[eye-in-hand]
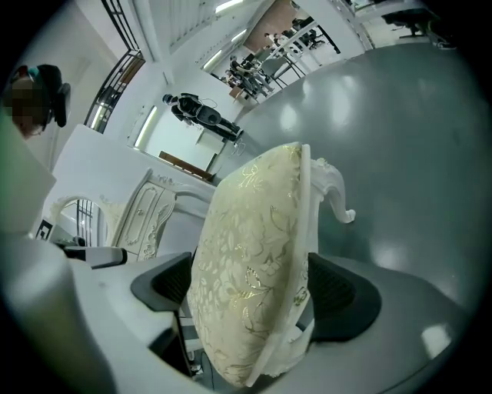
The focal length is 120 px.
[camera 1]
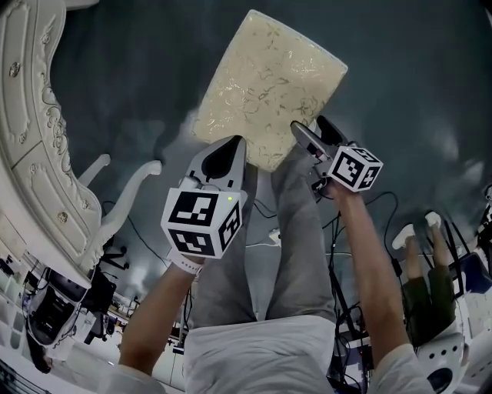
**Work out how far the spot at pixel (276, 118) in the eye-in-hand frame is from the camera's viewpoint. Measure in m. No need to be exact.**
It's 1.2 meters away.

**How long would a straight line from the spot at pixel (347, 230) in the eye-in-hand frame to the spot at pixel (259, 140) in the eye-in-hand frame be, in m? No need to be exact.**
Around 1.3 meters, point to point.

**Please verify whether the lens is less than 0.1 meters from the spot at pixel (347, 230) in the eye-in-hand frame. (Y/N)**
N

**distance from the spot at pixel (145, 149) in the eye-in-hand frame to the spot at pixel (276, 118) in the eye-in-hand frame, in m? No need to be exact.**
I get 3.8 meters.

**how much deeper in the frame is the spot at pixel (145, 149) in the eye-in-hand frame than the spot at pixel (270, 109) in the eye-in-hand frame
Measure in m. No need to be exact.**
Close to 1.3 meters.

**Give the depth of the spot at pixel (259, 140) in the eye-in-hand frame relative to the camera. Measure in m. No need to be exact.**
The camera is 1.3 meters from the spot at pixel (259, 140) in the eye-in-hand frame.

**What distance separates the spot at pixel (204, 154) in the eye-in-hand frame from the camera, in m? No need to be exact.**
About 3.6 meters from the camera.

